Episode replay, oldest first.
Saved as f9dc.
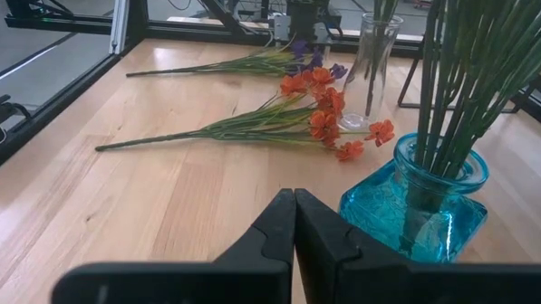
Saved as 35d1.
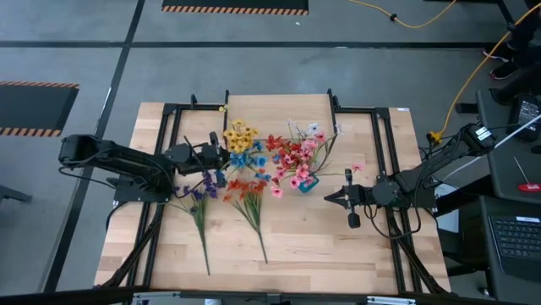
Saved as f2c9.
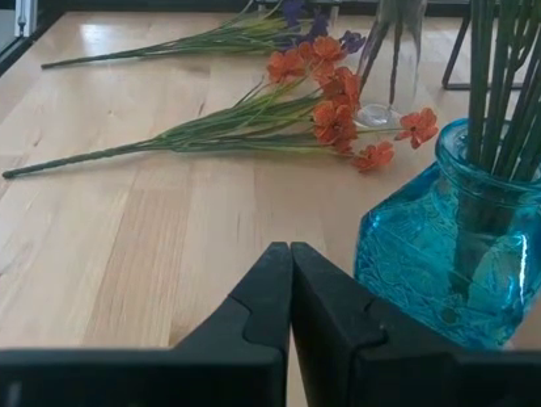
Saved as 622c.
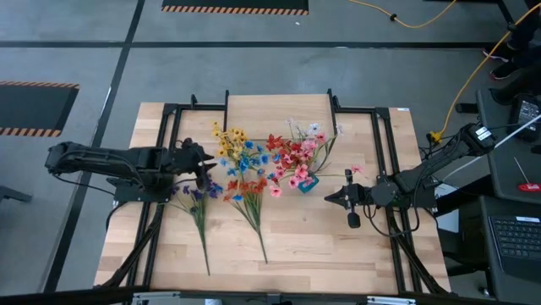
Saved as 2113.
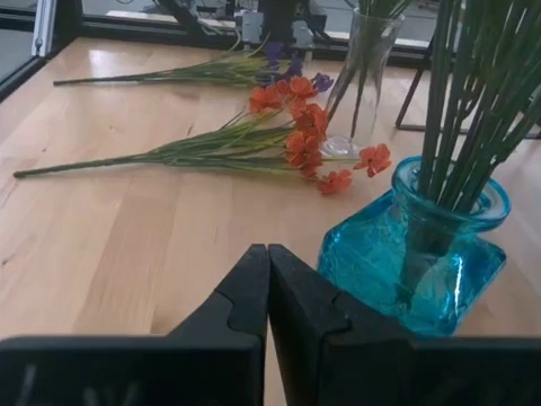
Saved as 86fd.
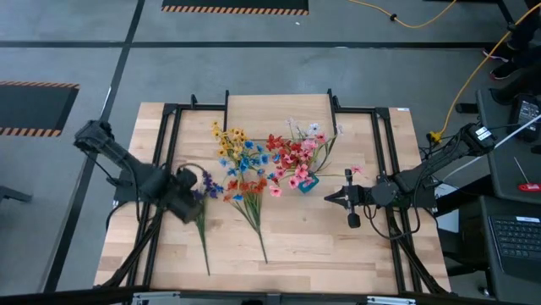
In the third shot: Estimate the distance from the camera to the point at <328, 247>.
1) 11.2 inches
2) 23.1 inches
1
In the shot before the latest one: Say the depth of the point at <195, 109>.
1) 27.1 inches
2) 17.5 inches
2
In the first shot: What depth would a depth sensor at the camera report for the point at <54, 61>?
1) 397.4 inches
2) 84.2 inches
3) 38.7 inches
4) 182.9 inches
2
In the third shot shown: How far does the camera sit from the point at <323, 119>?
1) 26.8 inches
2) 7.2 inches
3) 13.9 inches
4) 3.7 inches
3
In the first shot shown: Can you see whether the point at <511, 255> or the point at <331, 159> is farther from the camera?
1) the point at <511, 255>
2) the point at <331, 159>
2
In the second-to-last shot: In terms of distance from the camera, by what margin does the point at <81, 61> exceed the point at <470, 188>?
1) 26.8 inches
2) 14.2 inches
2
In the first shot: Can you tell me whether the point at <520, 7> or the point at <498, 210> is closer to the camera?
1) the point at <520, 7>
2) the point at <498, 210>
1
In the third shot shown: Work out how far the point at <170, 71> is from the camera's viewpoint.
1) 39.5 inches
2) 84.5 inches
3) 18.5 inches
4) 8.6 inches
3
